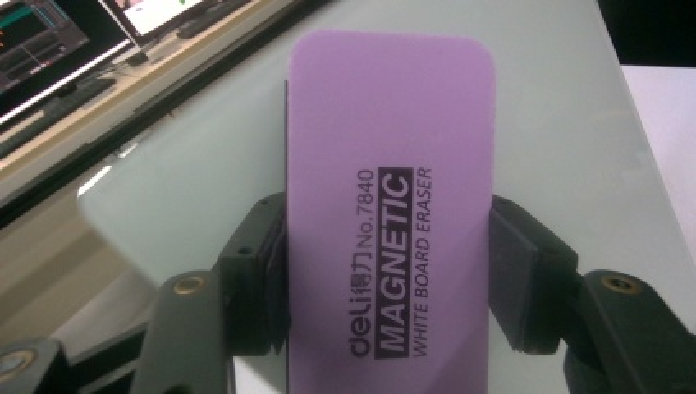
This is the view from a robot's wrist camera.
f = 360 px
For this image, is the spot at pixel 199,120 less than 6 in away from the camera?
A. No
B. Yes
B
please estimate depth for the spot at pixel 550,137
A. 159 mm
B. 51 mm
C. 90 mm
A
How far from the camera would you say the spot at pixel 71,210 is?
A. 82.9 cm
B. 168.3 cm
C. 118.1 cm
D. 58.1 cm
C
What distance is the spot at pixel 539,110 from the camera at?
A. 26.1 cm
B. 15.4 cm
B
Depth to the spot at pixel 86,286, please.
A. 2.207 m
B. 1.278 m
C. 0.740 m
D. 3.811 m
B
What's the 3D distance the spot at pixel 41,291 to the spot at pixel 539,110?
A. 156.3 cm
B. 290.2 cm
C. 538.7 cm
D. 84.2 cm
A
